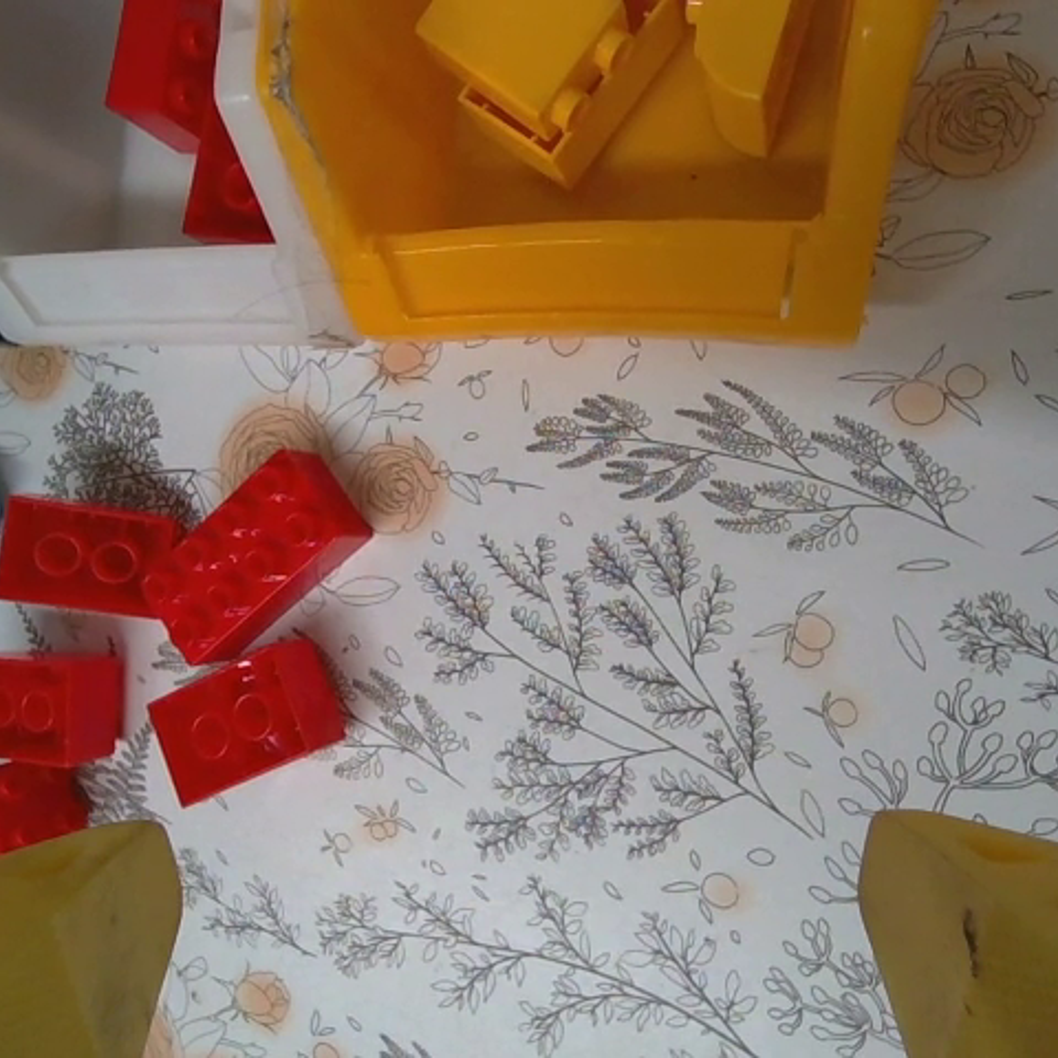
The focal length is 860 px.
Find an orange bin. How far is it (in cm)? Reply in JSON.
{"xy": [569, 274], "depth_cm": 19.2}
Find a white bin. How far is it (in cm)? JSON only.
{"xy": [42, 199], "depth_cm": 25.6}
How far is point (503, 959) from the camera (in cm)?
23.5
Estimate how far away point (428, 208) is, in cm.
22.6
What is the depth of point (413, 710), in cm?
24.6
